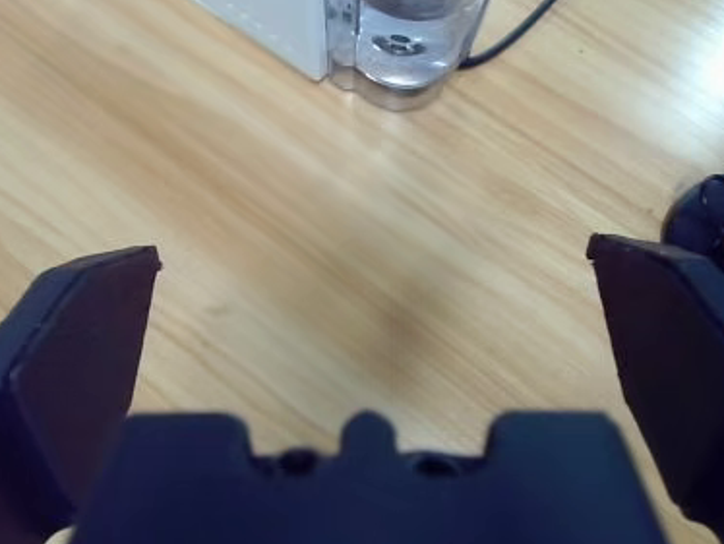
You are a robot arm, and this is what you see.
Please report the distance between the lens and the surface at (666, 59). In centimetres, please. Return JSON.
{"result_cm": 39.1}
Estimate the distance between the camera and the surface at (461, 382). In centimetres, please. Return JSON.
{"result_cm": 32.7}
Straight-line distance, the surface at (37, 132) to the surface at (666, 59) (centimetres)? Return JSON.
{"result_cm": 41.6}
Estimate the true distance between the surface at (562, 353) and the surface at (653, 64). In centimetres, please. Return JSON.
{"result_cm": 21.2}
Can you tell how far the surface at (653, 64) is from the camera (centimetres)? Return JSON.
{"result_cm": 38.9}
